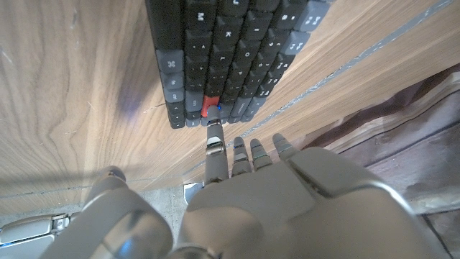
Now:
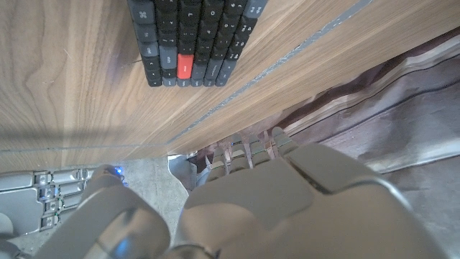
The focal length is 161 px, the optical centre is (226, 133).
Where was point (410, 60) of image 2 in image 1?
[456, 75]
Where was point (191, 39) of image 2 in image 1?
[220, 82]
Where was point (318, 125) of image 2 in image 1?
[350, 152]
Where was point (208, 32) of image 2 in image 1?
[240, 73]
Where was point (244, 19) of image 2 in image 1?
[281, 57]
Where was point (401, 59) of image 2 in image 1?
[444, 75]
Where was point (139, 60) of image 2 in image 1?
[162, 104]
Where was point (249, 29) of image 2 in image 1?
[286, 65]
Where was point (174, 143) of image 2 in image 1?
[191, 173]
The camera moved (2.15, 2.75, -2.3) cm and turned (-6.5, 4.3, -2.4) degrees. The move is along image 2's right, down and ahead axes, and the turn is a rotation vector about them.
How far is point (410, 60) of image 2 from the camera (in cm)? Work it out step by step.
In image 1: (456, 75)
Lens distortion: small, but non-square pixels can throw off triangulation
Depth ~ 35.5 cm
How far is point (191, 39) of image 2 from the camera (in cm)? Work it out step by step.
In image 1: (220, 82)
Lens distortion: small, but non-square pixels can throw off triangulation
Depth ~ 16.0 cm
